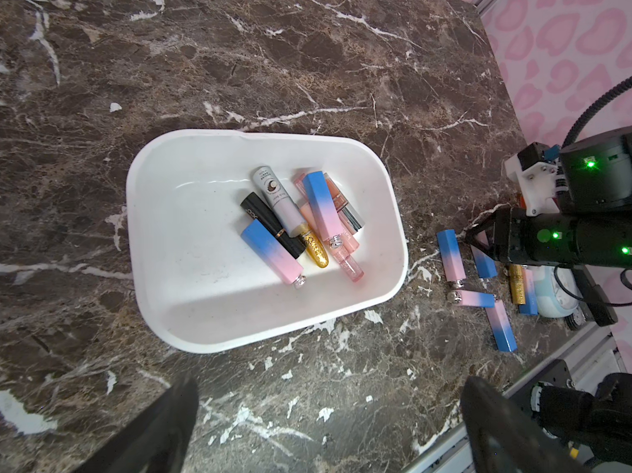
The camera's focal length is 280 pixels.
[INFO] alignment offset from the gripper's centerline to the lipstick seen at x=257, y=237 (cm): 7.1 to the left, 4.1 down
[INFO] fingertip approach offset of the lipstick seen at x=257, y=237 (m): 0.182
